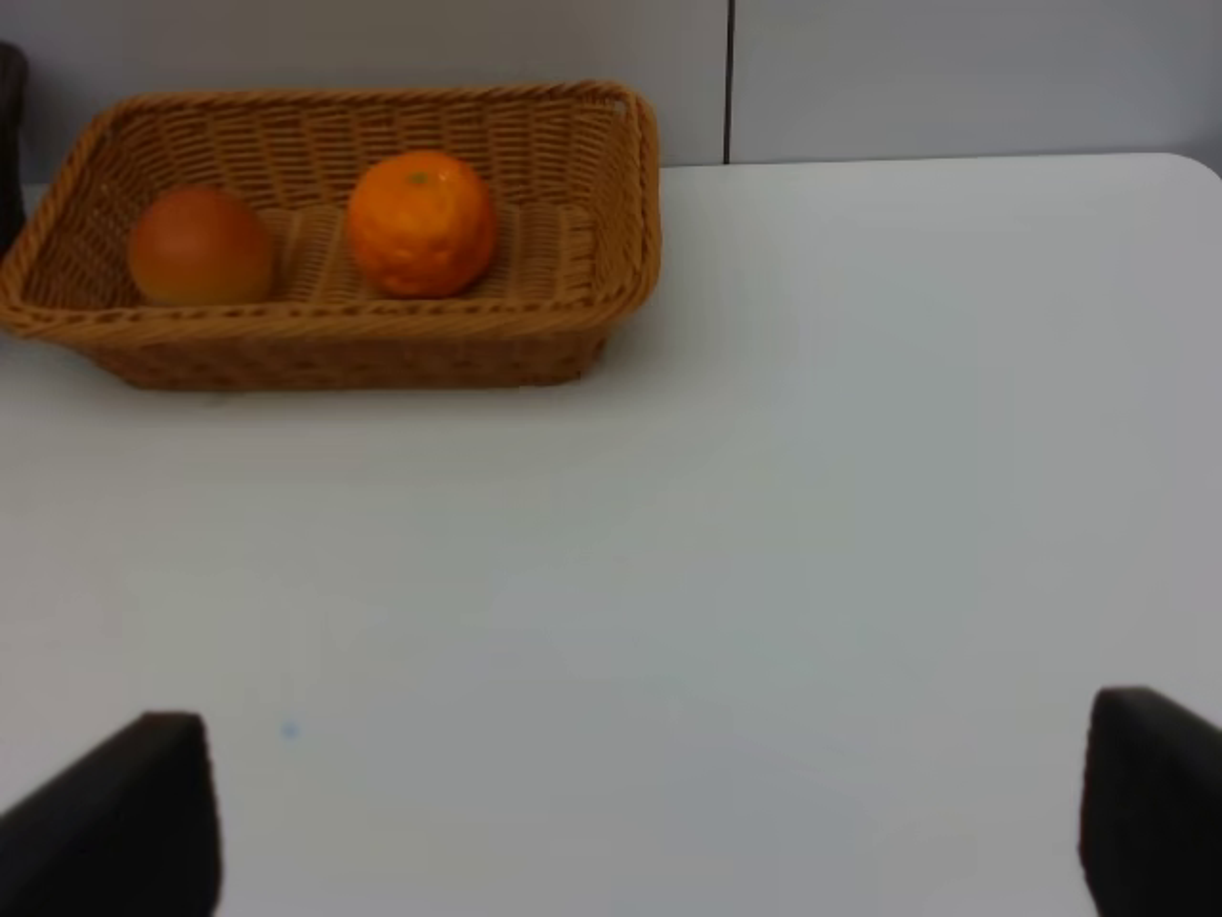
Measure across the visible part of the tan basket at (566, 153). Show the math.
Real size: about 28.9 cm
Opposite edges: (14, 249), (659, 231)
Apparent size = sqrt((659 - 14)^2 + (249 - 231)^2) = 645 px
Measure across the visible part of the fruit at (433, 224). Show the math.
Real size: about 7.0 cm
Opposite edges: (348, 224), (495, 224)
Apparent size = 495 - 348 = 147 px
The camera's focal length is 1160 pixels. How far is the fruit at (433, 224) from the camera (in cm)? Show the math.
Depth = focal length * real size / apparent size = 1160 * 7.0 / 147 = 55.2 cm
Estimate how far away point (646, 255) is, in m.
0.518
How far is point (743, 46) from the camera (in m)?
0.618
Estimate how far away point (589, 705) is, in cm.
43.0
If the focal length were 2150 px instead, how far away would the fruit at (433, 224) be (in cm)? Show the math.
Depth = focal length * real size / apparent size = 2150 * 7.0 / 147 = 102.4 cm
